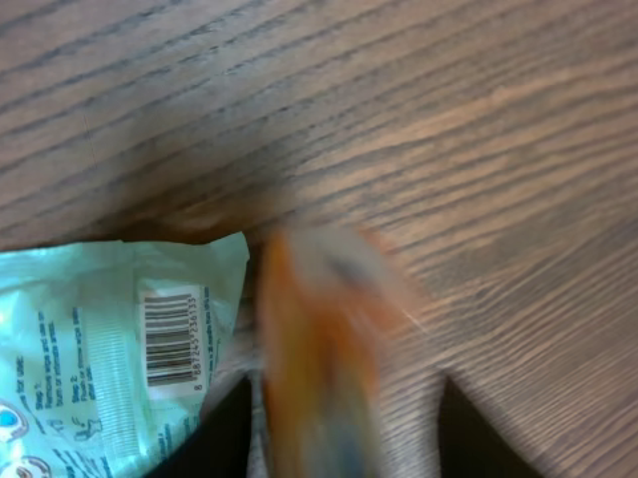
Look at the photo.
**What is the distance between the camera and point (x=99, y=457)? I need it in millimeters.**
~115 mm.

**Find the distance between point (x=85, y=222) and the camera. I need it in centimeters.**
~13.1 cm.

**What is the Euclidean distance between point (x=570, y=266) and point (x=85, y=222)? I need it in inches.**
~7.3 in.

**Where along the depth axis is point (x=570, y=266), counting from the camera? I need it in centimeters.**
~18.0 cm.

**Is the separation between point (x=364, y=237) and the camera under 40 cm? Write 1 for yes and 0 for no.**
1

